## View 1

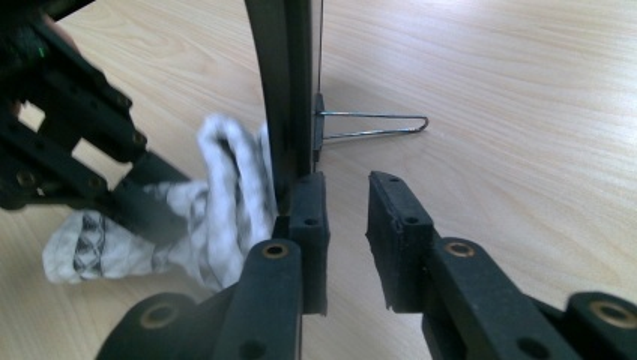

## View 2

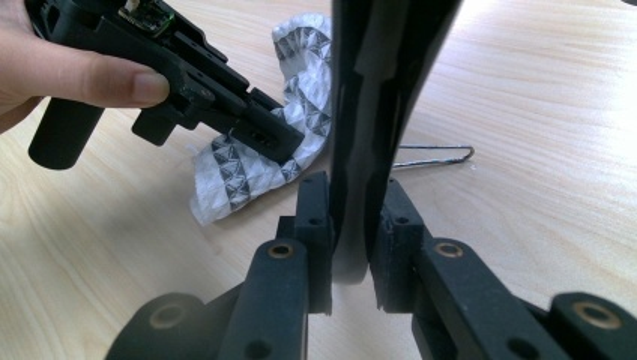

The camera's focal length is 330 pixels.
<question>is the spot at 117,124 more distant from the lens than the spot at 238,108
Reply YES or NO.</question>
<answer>YES</answer>
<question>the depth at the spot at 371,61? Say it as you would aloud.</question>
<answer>Five centimetres</answer>
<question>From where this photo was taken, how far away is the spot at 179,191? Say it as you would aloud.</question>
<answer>Twenty-three centimetres</answer>
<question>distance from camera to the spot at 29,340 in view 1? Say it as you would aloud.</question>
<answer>Eighteen centimetres</answer>
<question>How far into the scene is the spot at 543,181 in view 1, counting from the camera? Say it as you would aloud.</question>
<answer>Eighteen centimetres</answer>
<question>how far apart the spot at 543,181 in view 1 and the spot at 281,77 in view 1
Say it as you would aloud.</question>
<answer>Seventeen centimetres</answer>
